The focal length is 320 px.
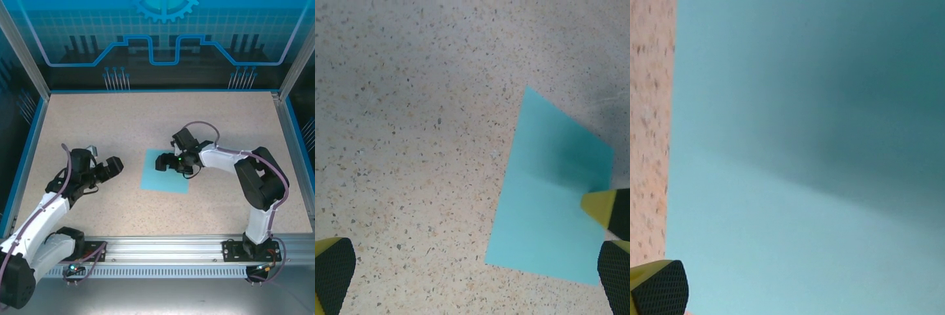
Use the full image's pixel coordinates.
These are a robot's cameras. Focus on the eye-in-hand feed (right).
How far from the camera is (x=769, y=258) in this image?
13.7 cm

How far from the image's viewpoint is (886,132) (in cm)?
9.7

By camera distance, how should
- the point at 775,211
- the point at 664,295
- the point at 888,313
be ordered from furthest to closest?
the point at 775,211 → the point at 888,313 → the point at 664,295

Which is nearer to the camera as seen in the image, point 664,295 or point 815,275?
point 664,295

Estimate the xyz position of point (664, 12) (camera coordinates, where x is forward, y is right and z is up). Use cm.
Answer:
(14.4, -5.2, 6.2)

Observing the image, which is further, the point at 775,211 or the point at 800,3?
the point at 775,211

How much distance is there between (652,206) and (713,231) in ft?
0.150

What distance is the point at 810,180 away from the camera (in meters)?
0.117

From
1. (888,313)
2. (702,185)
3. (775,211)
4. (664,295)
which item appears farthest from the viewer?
(702,185)

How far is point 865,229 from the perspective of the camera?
108 mm

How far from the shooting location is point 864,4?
93mm

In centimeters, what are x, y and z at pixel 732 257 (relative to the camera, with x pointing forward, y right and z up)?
(15.0, -2.5, -4.6)

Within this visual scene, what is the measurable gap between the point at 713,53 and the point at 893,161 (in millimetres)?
83

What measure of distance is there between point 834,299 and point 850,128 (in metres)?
0.067

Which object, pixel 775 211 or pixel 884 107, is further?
pixel 775 211

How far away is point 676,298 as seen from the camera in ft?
0.303

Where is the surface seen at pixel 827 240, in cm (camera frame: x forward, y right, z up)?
(11.7, 1.5, -3.0)

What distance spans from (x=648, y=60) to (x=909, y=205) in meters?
0.133

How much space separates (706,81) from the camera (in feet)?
0.451

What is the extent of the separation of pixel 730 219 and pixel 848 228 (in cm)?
5.8

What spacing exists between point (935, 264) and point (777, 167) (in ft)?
0.213

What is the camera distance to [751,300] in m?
0.149

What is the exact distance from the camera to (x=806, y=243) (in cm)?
12.4
